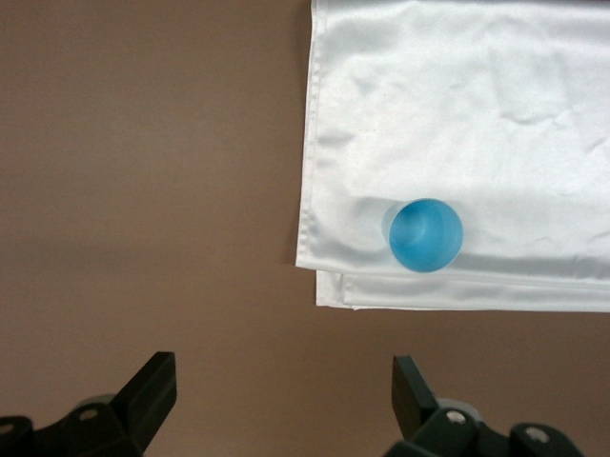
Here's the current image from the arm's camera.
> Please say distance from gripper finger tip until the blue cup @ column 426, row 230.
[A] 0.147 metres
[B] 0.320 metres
[B]
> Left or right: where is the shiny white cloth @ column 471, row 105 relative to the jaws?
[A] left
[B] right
[B]
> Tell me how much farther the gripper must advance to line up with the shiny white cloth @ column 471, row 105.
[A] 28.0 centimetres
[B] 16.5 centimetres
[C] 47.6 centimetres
[A]
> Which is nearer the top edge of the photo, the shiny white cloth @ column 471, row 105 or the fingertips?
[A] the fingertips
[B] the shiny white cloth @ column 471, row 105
[B]
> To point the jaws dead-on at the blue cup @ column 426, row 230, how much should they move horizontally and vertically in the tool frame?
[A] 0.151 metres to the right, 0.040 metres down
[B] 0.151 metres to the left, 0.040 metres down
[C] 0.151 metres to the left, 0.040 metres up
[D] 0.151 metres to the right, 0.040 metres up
[D]
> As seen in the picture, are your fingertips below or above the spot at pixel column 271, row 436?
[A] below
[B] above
[B]
